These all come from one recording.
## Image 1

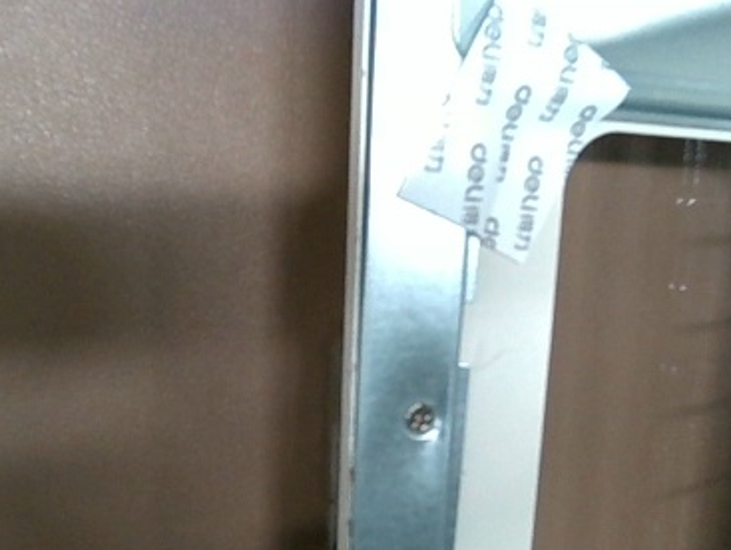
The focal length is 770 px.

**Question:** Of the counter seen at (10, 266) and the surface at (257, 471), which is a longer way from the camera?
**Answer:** surface at (257, 471)

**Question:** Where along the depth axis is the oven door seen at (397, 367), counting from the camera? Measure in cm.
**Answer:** 12.5

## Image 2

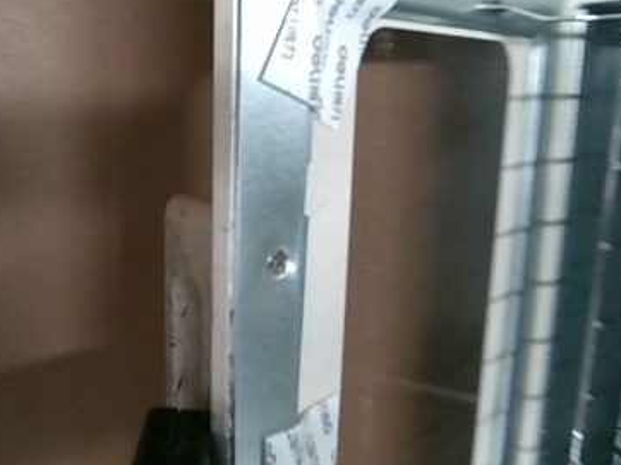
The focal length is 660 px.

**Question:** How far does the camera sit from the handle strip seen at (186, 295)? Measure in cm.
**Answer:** 16.0

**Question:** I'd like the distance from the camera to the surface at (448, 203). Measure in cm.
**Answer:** 26.2

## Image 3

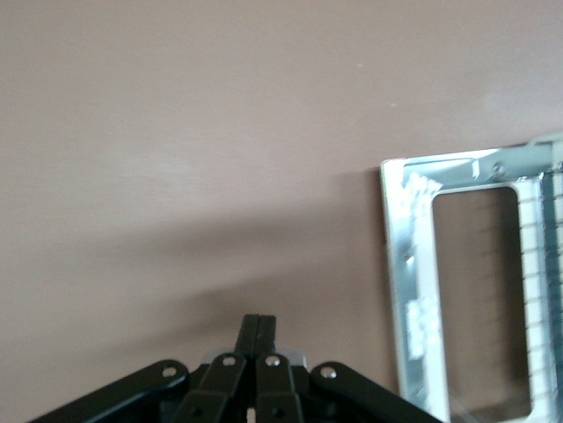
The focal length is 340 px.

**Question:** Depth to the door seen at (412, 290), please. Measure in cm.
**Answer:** 30.0

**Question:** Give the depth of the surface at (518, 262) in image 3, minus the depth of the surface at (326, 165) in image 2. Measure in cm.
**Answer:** 21.4

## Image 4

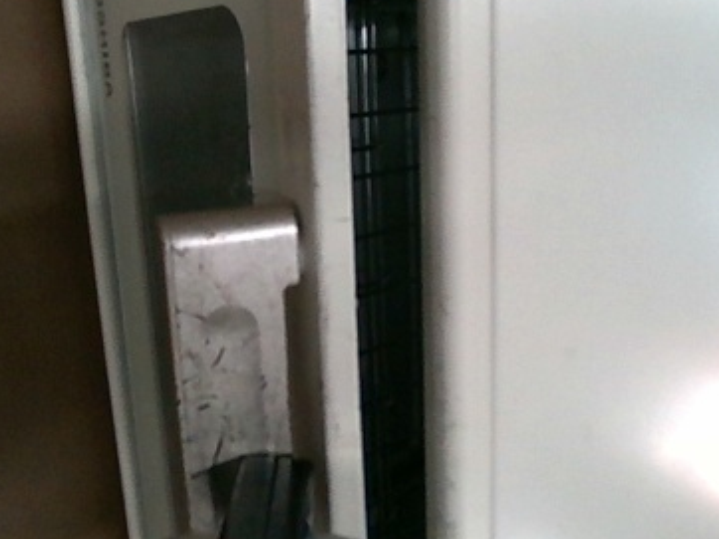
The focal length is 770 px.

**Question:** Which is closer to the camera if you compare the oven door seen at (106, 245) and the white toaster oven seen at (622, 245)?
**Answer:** white toaster oven

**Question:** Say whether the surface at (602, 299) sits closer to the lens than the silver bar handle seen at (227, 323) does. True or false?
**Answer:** False

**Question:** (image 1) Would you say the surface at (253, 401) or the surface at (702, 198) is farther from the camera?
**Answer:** surface at (702, 198)

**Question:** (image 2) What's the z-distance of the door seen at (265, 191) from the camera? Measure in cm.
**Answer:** 13.3

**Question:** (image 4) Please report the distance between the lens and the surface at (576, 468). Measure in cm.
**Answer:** 20.2

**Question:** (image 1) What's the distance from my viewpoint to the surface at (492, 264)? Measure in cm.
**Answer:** 13.1

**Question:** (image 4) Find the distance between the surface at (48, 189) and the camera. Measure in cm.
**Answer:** 29.8

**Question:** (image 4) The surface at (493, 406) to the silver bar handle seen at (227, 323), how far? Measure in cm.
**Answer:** 6.5

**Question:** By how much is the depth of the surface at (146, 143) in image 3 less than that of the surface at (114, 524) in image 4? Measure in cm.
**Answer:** 6.3

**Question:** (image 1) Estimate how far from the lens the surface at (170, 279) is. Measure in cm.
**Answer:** 14.6

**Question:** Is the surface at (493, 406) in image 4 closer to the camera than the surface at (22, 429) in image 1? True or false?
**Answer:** False

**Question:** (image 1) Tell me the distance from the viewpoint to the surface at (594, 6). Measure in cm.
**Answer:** 13.4

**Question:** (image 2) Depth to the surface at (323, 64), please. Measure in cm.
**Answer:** 13.9

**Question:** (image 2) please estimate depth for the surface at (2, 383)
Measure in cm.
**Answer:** 19.4

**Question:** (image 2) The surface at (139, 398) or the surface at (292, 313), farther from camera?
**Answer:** surface at (139, 398)

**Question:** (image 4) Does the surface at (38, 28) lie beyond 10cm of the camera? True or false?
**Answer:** True

